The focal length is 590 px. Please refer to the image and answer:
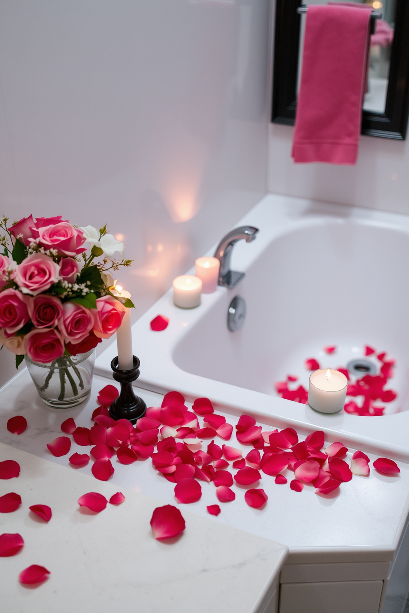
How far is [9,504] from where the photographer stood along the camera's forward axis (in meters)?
0.89

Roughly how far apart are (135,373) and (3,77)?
1.80 ft

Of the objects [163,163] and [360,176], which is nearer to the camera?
[163,163]

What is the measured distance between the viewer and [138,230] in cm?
140

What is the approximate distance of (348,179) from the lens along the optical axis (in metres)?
2.00

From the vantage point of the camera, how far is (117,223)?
1318 millimetres

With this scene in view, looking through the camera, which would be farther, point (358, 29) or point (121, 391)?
point (358, 29)

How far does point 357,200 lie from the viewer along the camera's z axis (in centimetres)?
202

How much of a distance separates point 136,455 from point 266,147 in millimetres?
1369

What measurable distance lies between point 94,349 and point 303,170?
1.25m

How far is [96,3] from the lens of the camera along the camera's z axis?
1.10 meters

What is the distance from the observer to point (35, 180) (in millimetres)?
1077

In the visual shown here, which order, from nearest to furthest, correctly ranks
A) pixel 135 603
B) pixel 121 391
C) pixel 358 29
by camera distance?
1. pixel 135 603
2. pixel 121 391
3. pixel 358 29

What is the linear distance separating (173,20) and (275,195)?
0.89 m

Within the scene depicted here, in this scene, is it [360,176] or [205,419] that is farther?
[360,176]

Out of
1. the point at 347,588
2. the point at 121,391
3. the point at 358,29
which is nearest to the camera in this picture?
the point at 347,588

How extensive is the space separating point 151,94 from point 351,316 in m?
1.09

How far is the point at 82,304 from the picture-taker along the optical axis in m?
0.90

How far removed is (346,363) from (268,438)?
3.22ft

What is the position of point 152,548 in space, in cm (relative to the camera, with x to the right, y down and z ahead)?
(-7, 34, 83)

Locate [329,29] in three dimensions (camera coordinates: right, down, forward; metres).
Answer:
(0.37, -0.81, 1.72)

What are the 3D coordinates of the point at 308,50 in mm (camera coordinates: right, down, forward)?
(314, -772, 1767)

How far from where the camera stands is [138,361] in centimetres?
106
